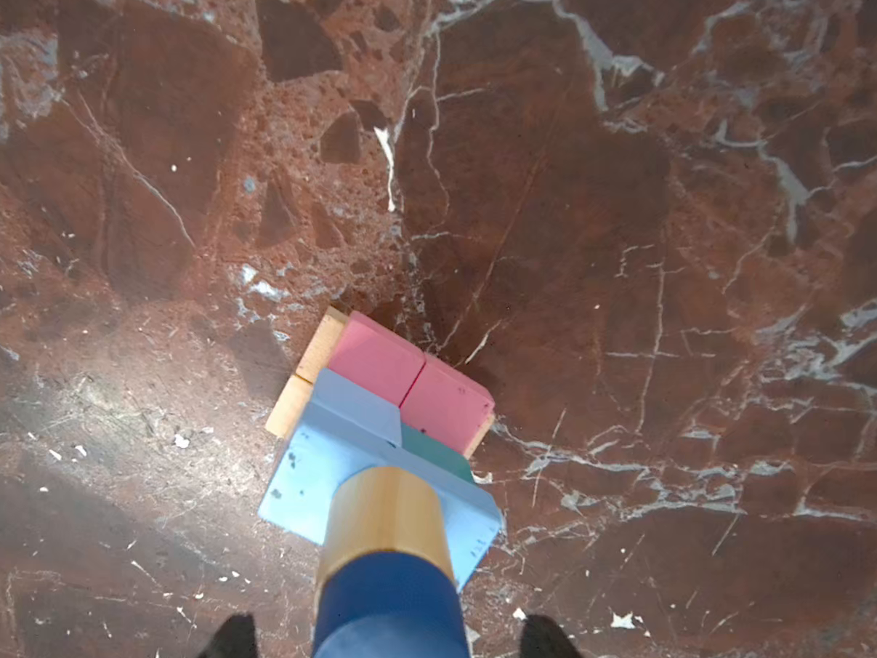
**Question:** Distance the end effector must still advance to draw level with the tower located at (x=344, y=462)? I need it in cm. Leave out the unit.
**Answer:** 4.1

